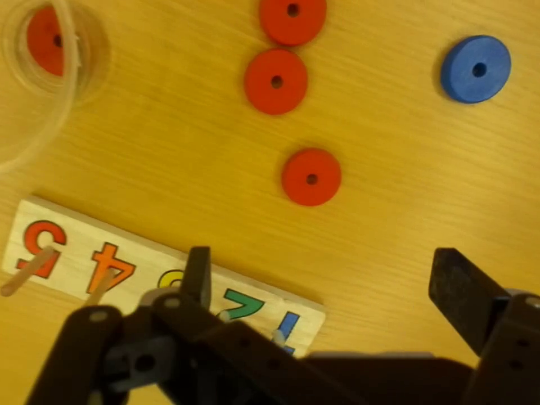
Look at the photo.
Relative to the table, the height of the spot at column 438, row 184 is 0.0 cm.
